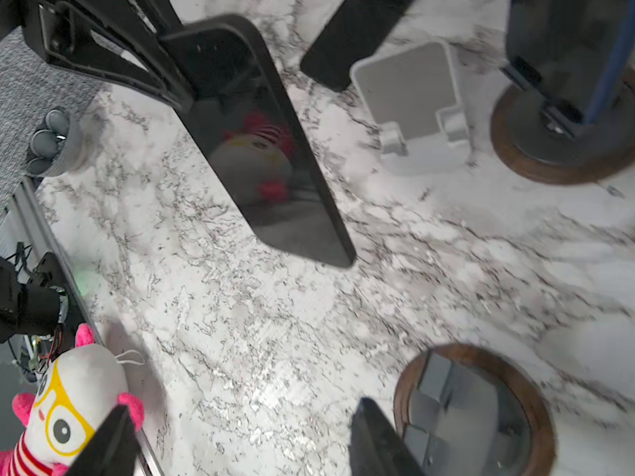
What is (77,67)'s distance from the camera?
0.547 ft

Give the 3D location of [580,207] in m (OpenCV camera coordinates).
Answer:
(0.174, -0.022, 0.320)

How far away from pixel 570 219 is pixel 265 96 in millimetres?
255

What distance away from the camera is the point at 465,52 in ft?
1.235

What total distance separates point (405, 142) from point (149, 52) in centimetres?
25.8

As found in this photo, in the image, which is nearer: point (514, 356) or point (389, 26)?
point (514, 356)

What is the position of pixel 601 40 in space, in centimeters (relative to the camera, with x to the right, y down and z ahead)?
(13.2, -9.0, 21.9)

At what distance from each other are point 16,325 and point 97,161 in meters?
0.257

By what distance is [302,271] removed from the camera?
15.30 inches

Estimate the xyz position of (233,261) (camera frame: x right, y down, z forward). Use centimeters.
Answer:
(-9.3, 2.3, 42.2)

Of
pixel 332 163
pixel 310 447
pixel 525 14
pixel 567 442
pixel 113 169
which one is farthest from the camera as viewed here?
pixel 113 169

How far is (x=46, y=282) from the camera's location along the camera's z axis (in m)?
0.531

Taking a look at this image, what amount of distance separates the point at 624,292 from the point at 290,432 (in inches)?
9.98

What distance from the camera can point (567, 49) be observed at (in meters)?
0.246

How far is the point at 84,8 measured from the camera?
5.31 inches

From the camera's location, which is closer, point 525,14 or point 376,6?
point 525,14

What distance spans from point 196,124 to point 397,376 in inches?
9.64

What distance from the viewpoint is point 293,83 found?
1.459 feet

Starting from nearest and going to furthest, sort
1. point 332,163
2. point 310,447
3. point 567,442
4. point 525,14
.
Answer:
point 525,14 < point 567,442 < point 310,447 < point 332,163

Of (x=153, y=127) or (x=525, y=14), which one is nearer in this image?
(x=525, y=14)

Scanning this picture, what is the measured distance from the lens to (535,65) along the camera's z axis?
0.287 metres

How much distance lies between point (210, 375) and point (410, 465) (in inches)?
13.98

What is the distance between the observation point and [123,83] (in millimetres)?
172
